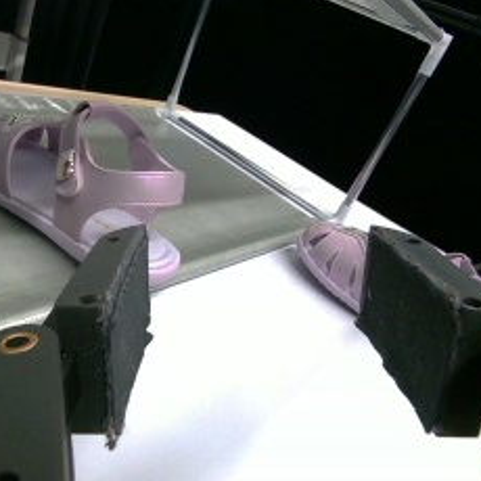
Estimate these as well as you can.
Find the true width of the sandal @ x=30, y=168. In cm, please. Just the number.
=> 10.8
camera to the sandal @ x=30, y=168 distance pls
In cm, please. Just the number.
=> 30.1
